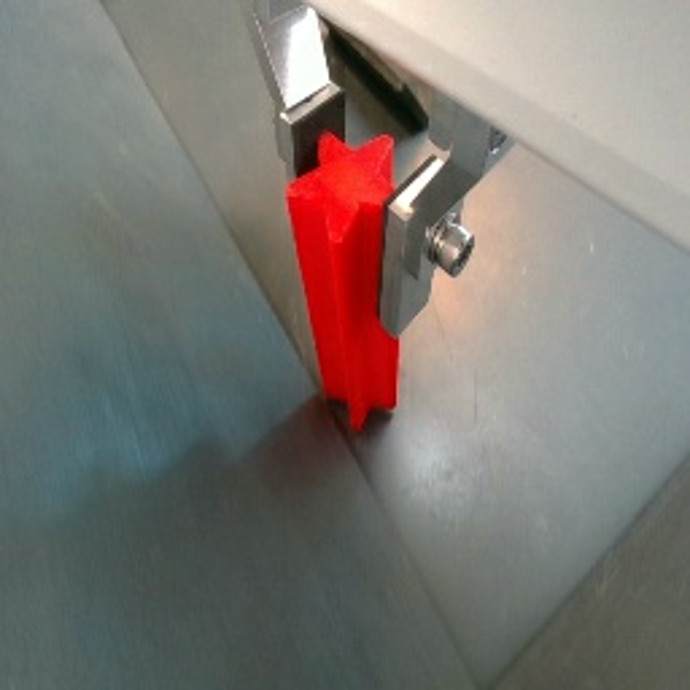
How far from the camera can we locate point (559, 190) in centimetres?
26.3

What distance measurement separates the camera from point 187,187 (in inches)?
9.62

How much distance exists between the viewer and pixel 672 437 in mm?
197

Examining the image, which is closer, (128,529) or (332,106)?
(128,529)

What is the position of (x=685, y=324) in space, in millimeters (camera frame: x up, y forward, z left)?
(8, 221, -185)

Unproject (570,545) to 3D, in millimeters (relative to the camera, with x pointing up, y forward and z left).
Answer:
(-65, 179, -100)

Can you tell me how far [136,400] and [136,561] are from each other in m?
0.042

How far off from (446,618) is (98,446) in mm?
138

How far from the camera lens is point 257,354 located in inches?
7.45

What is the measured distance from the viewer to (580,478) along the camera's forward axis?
19.1cm

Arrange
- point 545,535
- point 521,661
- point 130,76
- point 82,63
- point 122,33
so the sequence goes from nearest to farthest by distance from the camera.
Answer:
1. point 521,661
2. point 545,535
3. point 82,63
4. point 130,76
5. point 122,33

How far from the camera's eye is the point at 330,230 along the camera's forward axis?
4.70 inches

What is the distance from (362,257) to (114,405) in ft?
0.273

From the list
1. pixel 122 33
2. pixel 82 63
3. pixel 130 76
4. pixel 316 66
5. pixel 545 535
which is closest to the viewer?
pixel 316 66

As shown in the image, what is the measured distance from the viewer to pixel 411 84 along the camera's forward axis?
11.81 inches

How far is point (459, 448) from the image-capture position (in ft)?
0.652

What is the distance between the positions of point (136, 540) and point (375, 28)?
10.8cm

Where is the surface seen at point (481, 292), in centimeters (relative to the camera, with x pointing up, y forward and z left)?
(2.2, 23.4, -8.0)

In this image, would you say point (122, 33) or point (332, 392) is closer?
point (332, 392)

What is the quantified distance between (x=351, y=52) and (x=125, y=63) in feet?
0.555

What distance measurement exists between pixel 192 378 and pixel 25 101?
0.460ft

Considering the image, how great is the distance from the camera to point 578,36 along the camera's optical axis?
62mm

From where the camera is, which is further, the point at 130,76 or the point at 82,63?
the point at 130,76
